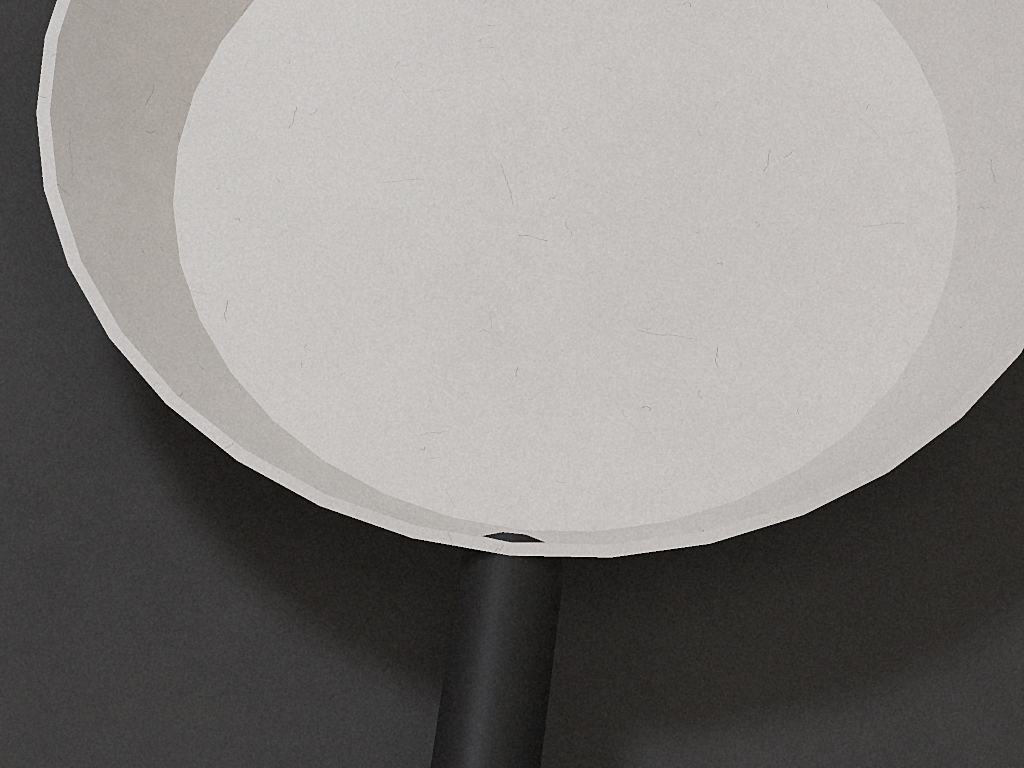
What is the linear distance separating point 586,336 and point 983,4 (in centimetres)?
12.5

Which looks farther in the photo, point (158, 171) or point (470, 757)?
point (158, 171)

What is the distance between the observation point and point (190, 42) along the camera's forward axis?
77.7 cm

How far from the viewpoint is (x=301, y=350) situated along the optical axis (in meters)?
0.743

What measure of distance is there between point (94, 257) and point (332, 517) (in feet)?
0.259

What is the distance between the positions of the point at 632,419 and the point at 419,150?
3.49 inches

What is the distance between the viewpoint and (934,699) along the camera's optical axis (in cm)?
70.4

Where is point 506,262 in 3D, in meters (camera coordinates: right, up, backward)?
(-0.001, 0.028, -0.755)

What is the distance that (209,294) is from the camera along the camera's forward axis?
2.461 ft

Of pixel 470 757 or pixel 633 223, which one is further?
pixel 633 223

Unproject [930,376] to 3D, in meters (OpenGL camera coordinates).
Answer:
(0.094, 0.002, -0.722)

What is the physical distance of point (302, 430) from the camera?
0.732 metres

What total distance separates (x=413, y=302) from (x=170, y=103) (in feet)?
0.258

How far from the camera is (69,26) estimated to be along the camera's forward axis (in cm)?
74.0

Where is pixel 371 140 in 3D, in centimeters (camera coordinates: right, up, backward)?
(-3.4, 5.8, -77.2)

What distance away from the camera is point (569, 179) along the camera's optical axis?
76.6cm

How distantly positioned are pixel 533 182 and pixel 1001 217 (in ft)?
0.363

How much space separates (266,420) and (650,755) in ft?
0.381

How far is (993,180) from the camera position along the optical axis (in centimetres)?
75.1

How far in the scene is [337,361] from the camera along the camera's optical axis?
2.432 feet
